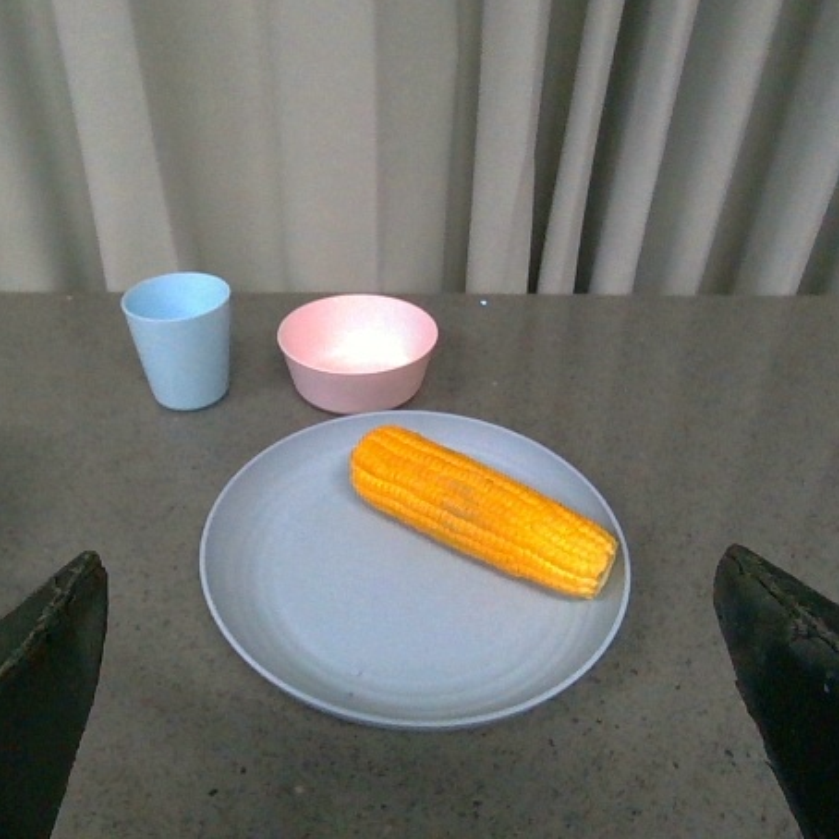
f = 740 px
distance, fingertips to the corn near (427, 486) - 31 cm
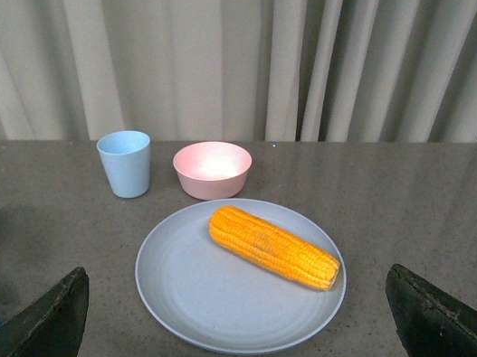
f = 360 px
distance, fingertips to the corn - 30 cm
